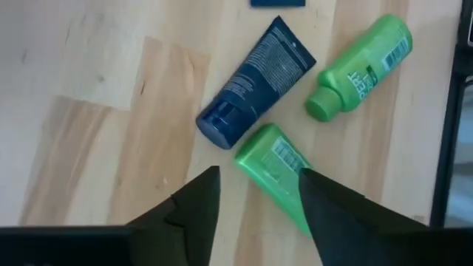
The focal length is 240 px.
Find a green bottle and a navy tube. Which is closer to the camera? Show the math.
Green bottle: at (363, 66), depth ≈ 16.8 cm
Navy tube: at (254, 81), depth ≈ 14.7 cm
Depths: 14.7 < 16.8
Closer: navy tube
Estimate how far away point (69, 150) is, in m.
0.137
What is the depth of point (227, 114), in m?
0.139
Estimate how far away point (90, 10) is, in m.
0.140
